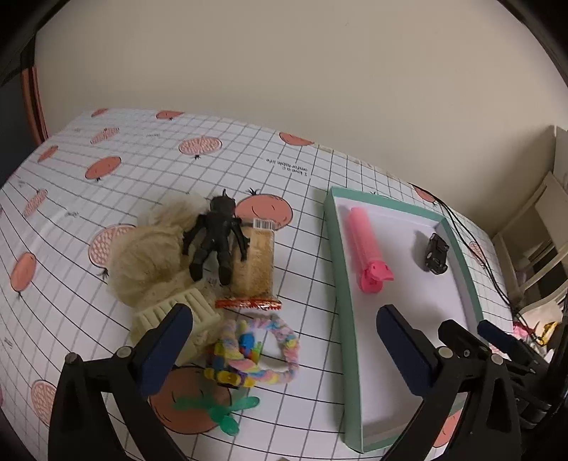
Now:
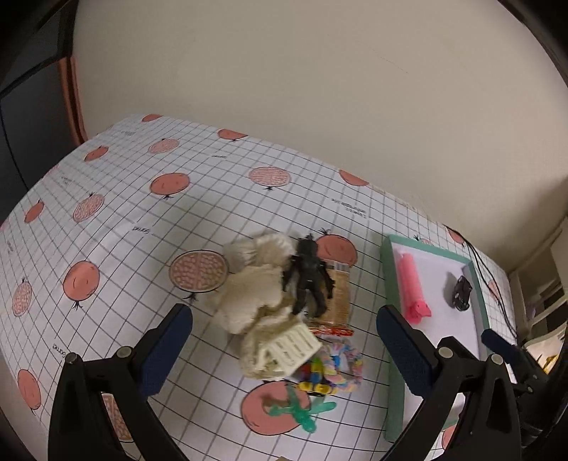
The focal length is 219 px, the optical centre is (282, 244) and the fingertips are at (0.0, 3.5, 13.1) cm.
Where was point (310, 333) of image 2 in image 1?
[205, 302]
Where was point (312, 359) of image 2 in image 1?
[216, 338]
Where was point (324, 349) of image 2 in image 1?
[231, 324]
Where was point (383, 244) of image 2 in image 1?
[326, 200]
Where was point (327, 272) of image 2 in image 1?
[241, 230]
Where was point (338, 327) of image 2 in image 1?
[258, 298]
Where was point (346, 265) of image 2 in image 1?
[270, 222]
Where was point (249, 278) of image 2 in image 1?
[137, 239]
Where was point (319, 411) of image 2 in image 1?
[241, 407]
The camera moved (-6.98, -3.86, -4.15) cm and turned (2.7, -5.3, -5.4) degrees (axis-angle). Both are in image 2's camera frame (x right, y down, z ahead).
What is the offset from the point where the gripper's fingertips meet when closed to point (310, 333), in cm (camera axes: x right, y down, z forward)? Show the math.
In image 1: (205, 302)
Lens distortion: too large to triangulate
Depth ≈ 18.4 cm
Right of the camera ≈ 2.5 cm
Down from the camera ≈ 8.1 cm
From the fingertips = (right, down, depth) - fingertips = (2.5, 8.1, 18.4) - (0.0, 3.5, 13.1) = (2.5, 4.6, 5.3) cm
Between the fingers? no
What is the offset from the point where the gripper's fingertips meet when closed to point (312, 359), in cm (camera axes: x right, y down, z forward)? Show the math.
In image 1: (216, 338)
Lens distortion: too large to triangulate
Depth ≈ 18.6 cm
Right of the camera ≈ 2.8 cm
Down from the camera ≈ 11.0 cm
From the fingertips = (right, down, depth) - fingertips = (2.8, 11.0, 18.6) - (0.0, 3.5, 13.1) = (2.8, 7.5, 5.5) cm
Between the fingers? no
